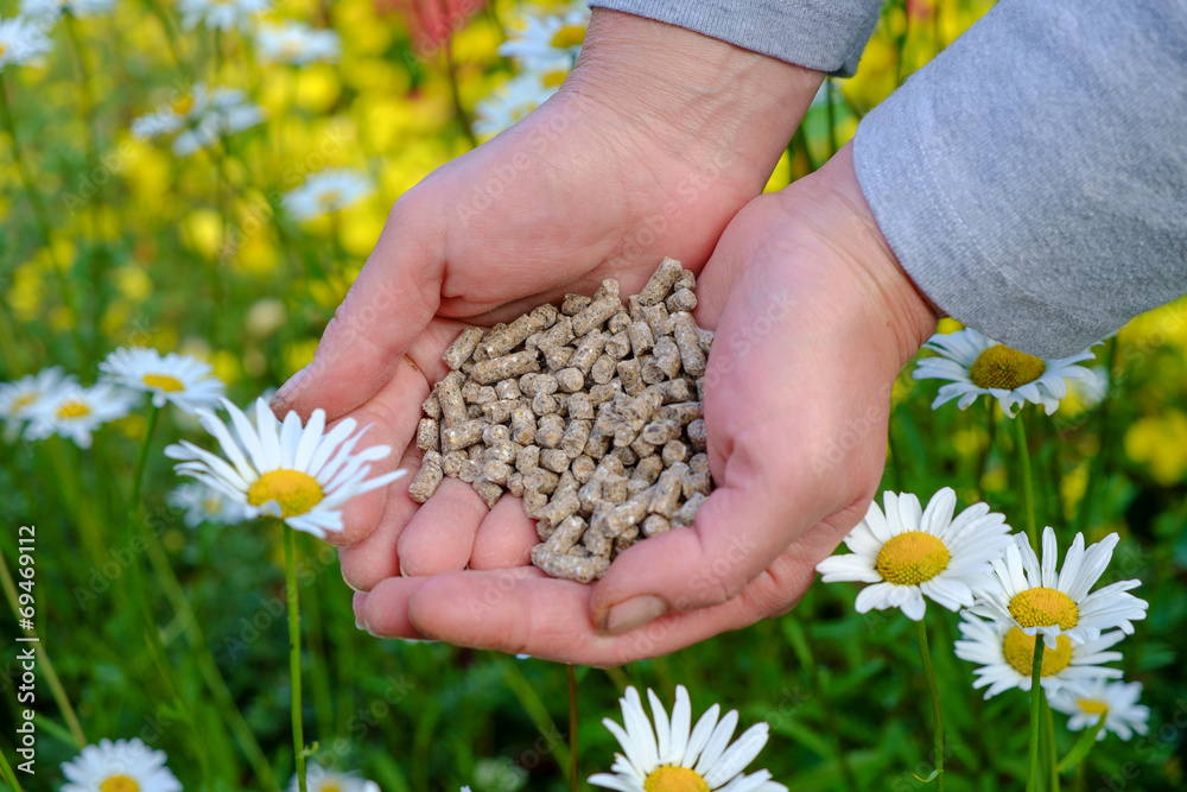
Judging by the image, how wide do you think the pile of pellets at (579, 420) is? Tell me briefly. Somewhere near 0.096m.
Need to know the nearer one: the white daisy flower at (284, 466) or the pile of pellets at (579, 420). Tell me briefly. The white daisy flower, by the look of it.
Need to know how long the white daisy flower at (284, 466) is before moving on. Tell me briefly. Best guess, 0.053m.
